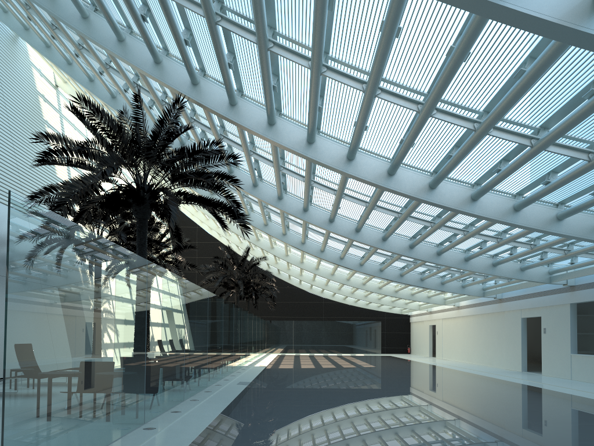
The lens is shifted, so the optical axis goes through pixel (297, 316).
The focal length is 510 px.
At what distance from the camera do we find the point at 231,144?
47.1 feet

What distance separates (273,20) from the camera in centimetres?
799

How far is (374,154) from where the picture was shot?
444 inches

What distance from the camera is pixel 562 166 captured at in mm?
9334

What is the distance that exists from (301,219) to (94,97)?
441 inches

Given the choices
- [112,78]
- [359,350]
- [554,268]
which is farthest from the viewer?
[359,350]

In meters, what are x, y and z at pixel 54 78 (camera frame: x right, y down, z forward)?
(-11.29, -11.10, 23.51)

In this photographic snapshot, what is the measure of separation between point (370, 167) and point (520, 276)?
28.5 feet

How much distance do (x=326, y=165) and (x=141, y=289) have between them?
5.35 metres

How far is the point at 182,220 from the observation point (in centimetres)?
4225

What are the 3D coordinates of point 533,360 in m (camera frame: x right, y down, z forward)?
(13.71, 2.49, 29.26)

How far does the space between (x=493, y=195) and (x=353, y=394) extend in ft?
18.8

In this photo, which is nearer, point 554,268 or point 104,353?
point 104,353

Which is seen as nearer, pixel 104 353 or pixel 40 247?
pixel 40 247

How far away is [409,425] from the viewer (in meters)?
8.40

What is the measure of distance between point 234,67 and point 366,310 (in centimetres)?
3280

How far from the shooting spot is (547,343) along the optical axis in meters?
19.0

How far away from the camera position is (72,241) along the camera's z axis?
5.47 m

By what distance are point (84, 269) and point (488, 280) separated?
17.6m

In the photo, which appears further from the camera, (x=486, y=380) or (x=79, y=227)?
(x=486, y=380)

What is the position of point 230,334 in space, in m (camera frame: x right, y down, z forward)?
(-2.44, 0.65, 18.61)

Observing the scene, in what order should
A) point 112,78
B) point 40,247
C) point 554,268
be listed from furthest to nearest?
point 554,268
point 112,78
point 40,247

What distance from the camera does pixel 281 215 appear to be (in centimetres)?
1962
